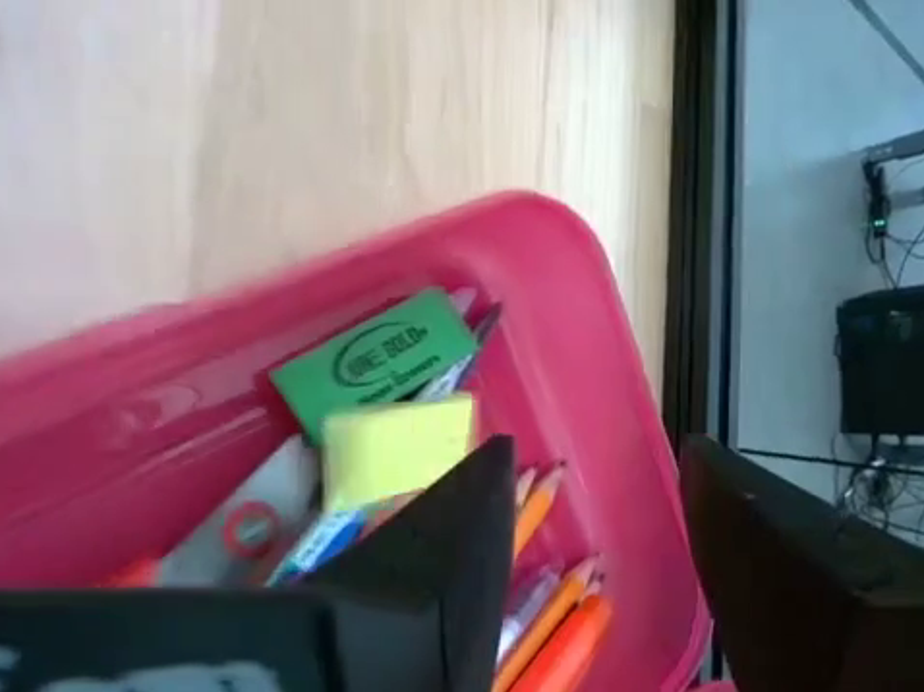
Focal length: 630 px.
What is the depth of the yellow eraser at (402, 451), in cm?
14.0
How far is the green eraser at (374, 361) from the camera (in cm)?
14.5
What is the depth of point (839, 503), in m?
1.993
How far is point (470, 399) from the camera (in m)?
0.147
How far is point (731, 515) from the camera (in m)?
0.083
